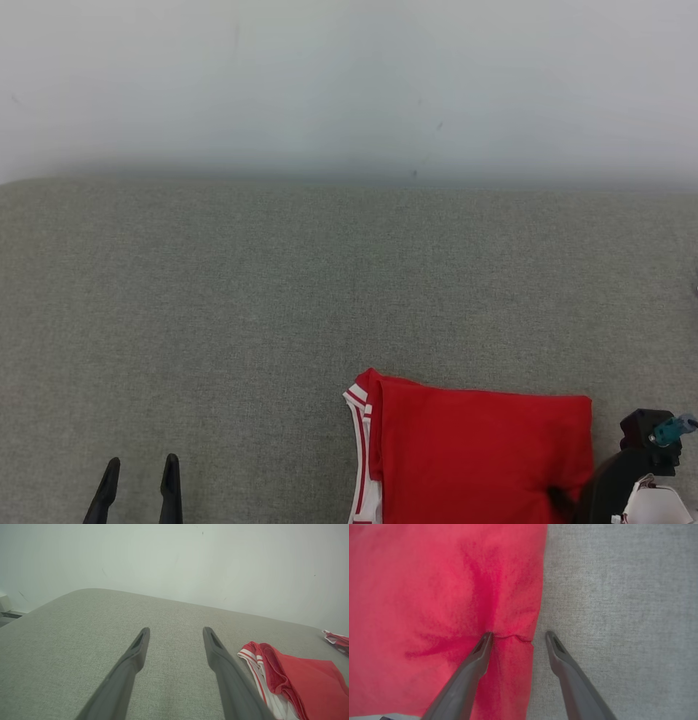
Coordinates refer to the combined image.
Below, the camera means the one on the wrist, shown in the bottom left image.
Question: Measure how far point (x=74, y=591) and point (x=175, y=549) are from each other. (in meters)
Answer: Roughly 0.406 meters.

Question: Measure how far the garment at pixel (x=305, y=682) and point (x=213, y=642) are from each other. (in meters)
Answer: Roughly 0.234 meters.

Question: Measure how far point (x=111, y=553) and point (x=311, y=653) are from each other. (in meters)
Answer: Roughly 0.749 meters.

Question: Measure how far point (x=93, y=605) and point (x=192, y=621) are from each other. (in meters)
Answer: Roughly 0.266 meters.

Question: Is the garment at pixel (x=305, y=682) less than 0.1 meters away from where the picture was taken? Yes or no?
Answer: No.

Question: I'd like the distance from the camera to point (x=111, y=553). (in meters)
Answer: Roughly 0.536 meters.

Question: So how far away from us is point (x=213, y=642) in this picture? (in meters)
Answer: Roughly 0.086 meters.

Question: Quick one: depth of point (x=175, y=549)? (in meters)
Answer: Roughly 0.531 meters.

